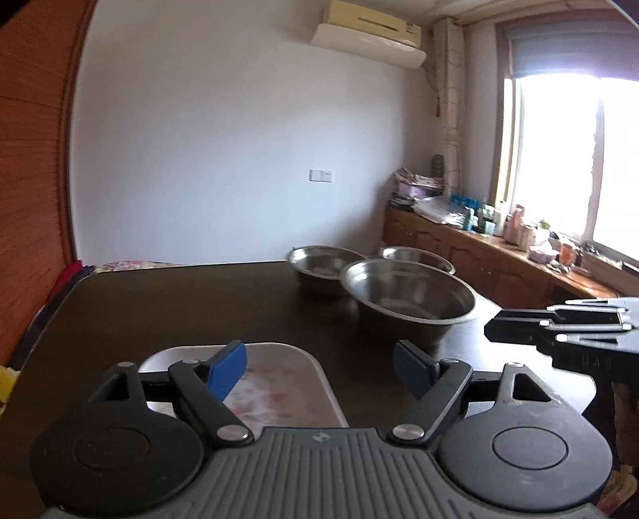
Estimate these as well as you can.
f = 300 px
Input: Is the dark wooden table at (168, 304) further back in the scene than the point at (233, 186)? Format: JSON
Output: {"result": false}
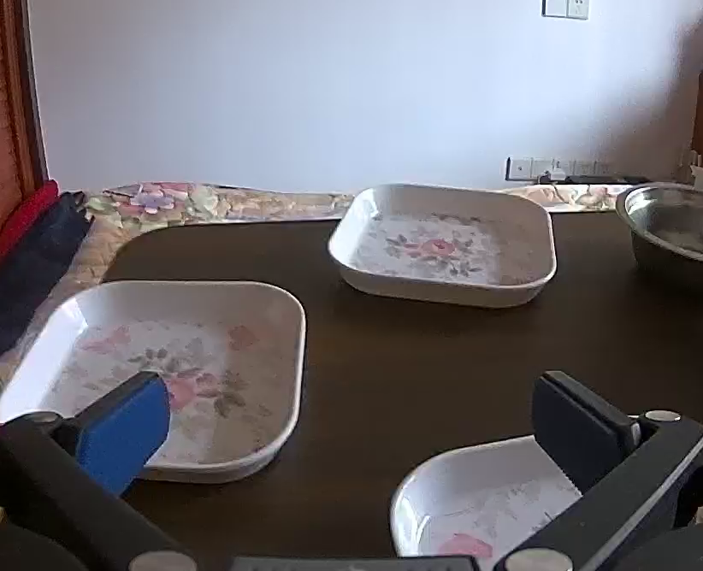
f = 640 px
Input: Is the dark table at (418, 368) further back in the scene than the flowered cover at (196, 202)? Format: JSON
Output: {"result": false}
